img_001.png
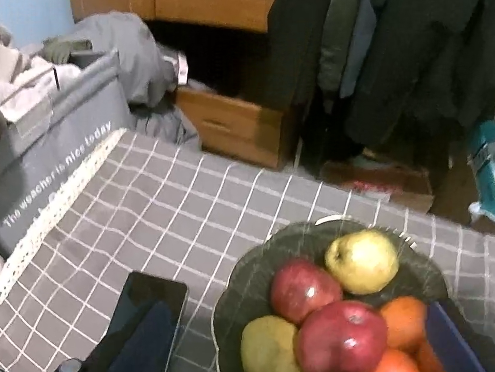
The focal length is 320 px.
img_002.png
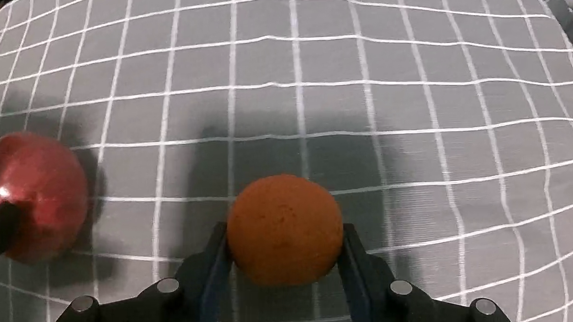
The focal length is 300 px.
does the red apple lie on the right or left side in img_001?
right
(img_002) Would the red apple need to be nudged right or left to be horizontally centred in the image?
right
